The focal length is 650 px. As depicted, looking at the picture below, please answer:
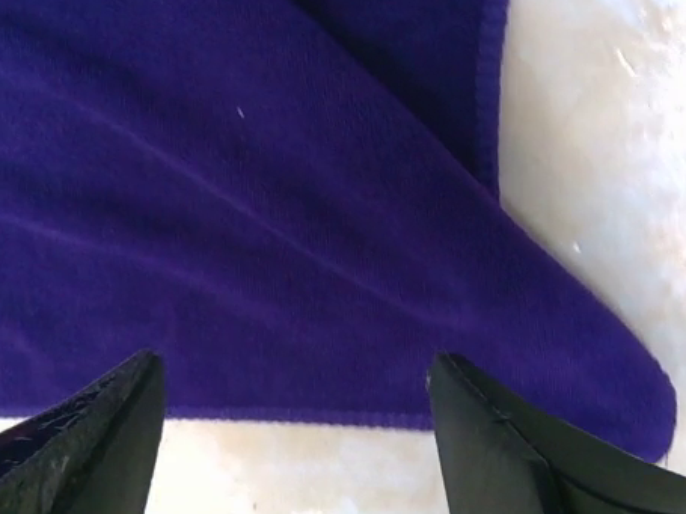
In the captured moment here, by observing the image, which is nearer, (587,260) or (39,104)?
(587,260)

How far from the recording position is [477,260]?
186mm

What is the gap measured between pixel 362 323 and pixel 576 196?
73mm

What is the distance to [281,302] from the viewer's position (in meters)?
0.21

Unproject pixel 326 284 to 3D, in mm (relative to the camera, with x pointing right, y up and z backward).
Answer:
(-5, -9, -204)

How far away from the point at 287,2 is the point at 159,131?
2.22 inches

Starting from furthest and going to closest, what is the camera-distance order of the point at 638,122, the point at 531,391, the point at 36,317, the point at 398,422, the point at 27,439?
the point at 36,317
the point at 398,422
the point at 531,391
the point at 638,122
the point at 27,439

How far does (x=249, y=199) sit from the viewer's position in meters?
0.20

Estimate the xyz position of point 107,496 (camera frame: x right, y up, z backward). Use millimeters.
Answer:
(-38, -39, -103)

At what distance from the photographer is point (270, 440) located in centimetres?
23.3

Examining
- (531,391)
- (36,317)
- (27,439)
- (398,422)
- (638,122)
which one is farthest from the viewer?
(36,317)

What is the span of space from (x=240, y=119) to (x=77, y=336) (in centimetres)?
10.8

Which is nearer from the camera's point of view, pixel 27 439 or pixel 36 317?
pixel 27 439

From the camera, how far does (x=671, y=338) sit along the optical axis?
0.613ft

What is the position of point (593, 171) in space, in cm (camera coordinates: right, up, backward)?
(6.6, 2.3, -17.6)

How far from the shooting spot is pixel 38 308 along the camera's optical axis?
23.7 centimetres

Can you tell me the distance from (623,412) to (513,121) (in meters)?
0.09

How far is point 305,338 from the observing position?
21.3 cm

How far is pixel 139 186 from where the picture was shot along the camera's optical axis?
0.21 m

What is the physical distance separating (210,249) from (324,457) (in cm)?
8.5

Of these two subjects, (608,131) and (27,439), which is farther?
(608,131)

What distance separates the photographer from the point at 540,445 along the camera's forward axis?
90 millimetres

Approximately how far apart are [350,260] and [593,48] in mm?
87
